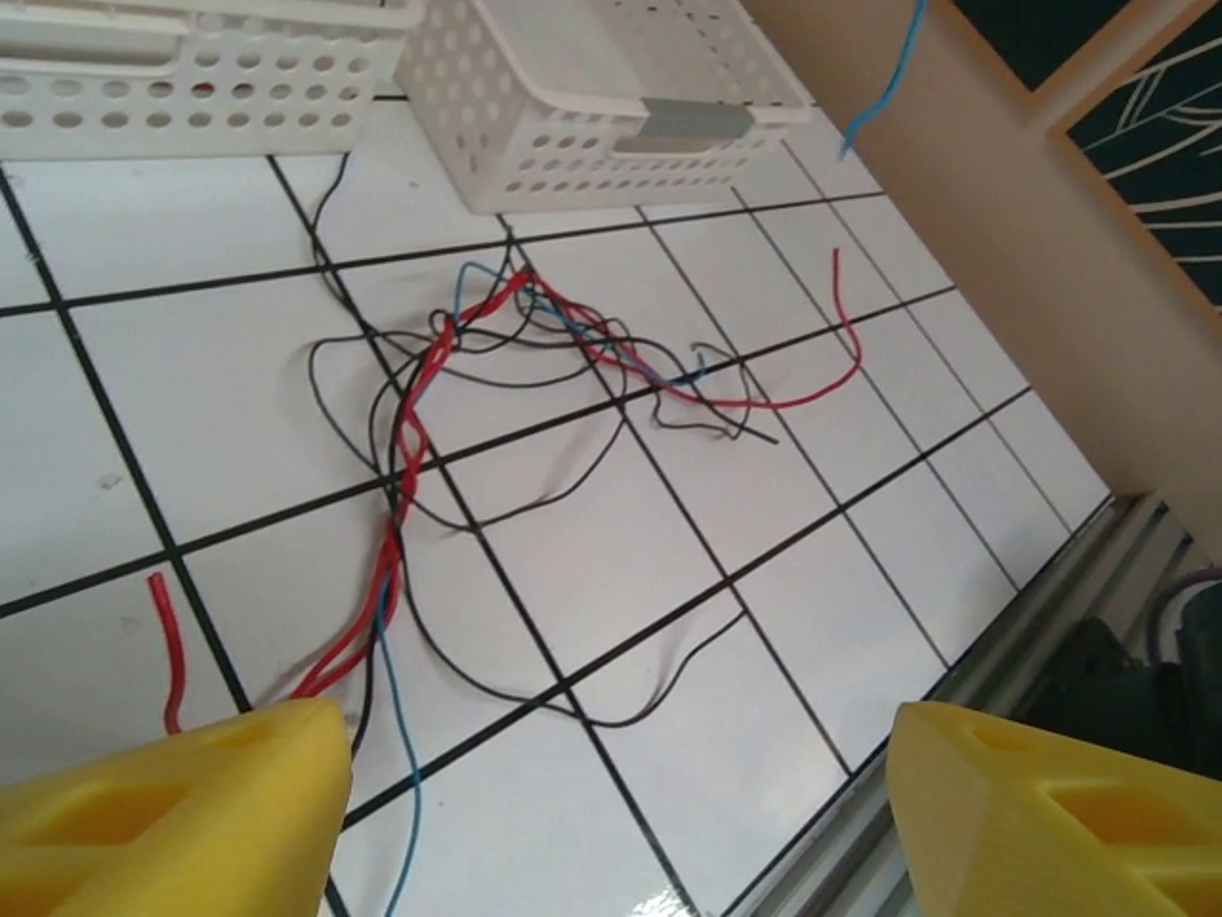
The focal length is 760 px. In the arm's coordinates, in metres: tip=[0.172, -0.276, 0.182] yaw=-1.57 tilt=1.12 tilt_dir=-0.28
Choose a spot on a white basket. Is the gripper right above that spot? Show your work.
White basket: at (554, 104)
Going straight down, the gripper lands at: (323, 866)
Error right in the picture ≈ 0.018 m
Error up in the picture ≈ 0.277 m
Picture right, in the arm's axes = (cos(yaw), sin(yaw)) = (cos(-1.57), sin(-1.57)) = (0.001, -1.000)
Picture up, in the arm's axes = (-sin(yaw), cos(yaw)) = (1.000, 0.001)
Move = error right × picture right + error up × picture up = 0.018 × (0.001, -1.000) + 0.277 × (1.000, 0.001) = (0.277, -0.018) m
Target = tip + move = (0.172, -0.276) + (0.277, -0.018) = (0.449, -0.294) m
Length of the move = √(0.277² + (-0.018)²) = 0.278 m
Lined up (within 0.02 m)? 0.278 ≥ 0.02, so no
